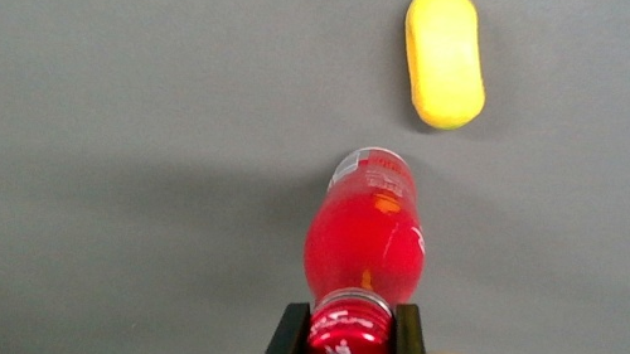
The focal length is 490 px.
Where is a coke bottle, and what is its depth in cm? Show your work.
Pixel: (363, 252)
Opposite edges: (306, 277), (418, 277)
Size in pixels = 418 − 306 = 112 px
Real size ≈ 4.4 cm
Depth = focal length × real size ÷ size in pixels = 490 × 4.4 ÷ 112 = 19.2 cm
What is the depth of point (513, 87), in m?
0.321
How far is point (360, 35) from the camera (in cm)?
31.3
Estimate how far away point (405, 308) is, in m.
0.144
